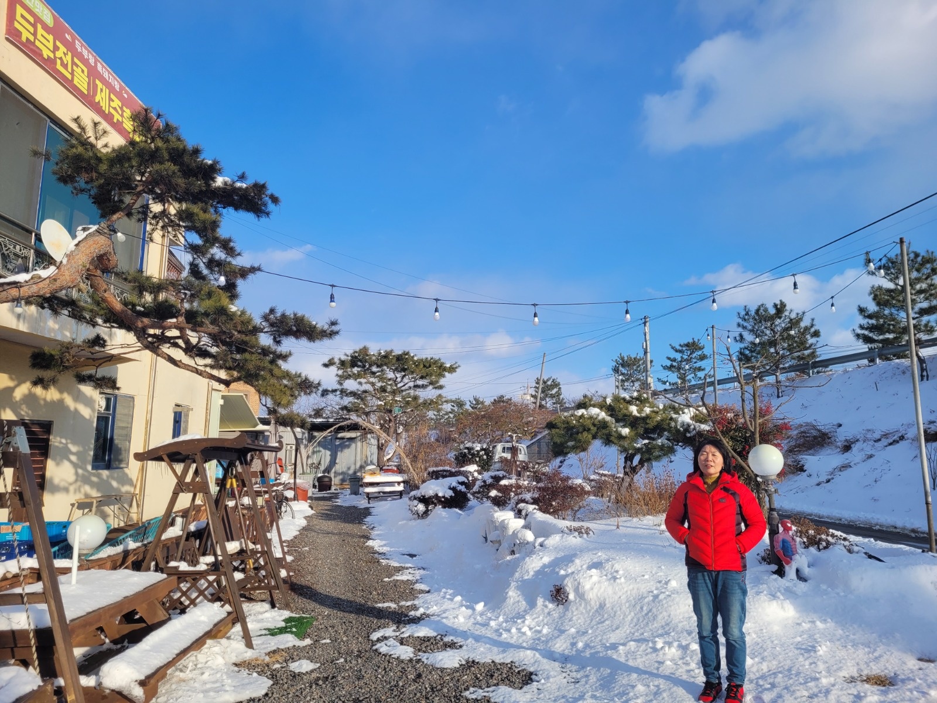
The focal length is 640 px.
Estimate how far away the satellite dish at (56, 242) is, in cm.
538.3
